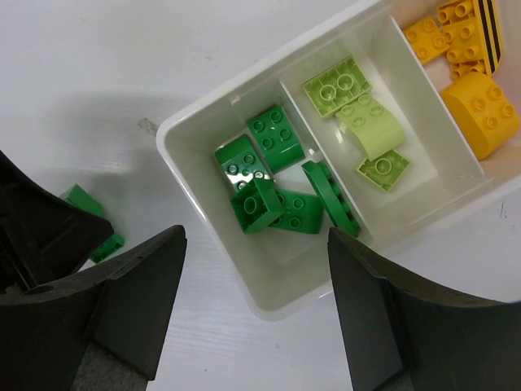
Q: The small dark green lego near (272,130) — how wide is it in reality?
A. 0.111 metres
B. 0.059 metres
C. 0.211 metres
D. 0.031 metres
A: D.
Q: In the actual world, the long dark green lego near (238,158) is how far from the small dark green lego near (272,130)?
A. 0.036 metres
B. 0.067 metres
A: A.
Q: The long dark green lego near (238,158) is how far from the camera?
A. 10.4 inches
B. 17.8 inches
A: A.
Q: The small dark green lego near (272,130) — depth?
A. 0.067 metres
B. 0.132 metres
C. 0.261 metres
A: C.
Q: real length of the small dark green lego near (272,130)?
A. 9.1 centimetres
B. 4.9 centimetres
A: B.
